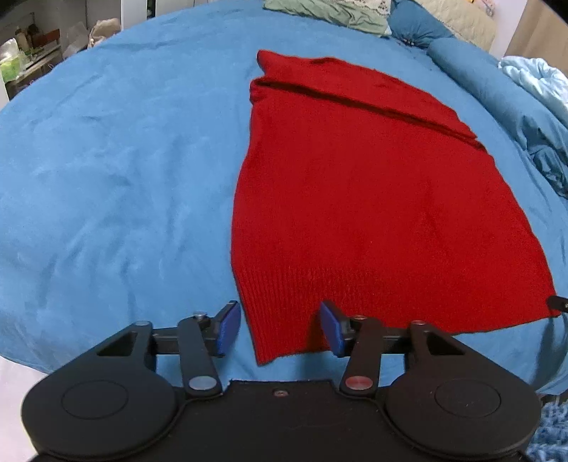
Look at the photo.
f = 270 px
Question: Let me know the depth of the point at [343, 297]. (Unit: inches)
Answer: It's about 6.5 inches away.

Question: What's the depth of the point at [403, 224] in this frame? (Unit: inches)
Answer: It's 8.2 inches away.

Question: Let me know the depth of the point at [302, 374]. (Unit: inches)
Answer: Somewhere near 5.7 inches.

Question: Which is further into the scene, the point at [215, 335] or the point at [280, 355]?
Answer: The point at [280, 355], I'd say.

Question: What's the 3D distance the point at [245, 124] to the point at [343, 297]? (Unit: inches)
Answer: It comes to 7.3 inches.

Question: Based on this photo, what's the distance between the point at [81, 258] and the point at [302, 374]? (Unit: inches)
Answer: ~6.4 inches

Question: Tell me how far it is between the point at [403, 224] and the point at [215, 335]. (Unit: inches)
Answer: Around 7.0 inches.

